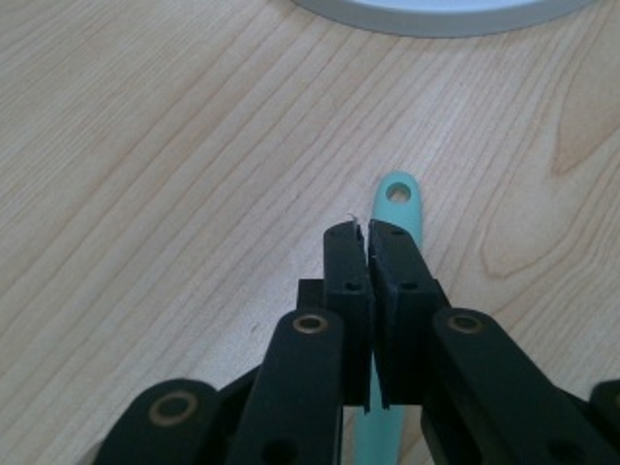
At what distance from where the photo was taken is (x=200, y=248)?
15.0 cm

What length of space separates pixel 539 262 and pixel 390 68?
88 millimetres

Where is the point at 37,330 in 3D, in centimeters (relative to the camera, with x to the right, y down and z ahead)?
(-9.6, 3.5, 15.0)

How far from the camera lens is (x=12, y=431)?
0.14m

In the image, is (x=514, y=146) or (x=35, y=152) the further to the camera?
(x=35, y=152)

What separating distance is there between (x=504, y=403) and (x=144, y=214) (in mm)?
138

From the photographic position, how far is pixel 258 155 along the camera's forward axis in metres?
0.16

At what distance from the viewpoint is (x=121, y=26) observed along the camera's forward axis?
18.4cm

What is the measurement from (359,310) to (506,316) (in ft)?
0.24

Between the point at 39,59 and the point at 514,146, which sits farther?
the point at 39,59

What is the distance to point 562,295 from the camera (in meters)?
0.13

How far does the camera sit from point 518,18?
0.500ft

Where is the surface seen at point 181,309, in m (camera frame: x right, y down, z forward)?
(-0.044, 0.026, 0.145)

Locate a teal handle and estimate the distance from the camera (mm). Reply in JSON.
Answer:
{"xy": [394, 206], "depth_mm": 141}

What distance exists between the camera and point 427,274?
0.08m

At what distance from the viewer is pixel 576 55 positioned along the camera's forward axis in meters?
0.15

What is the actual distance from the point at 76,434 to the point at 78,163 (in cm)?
9.9

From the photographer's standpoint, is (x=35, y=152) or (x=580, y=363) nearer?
(x=580, y=363)
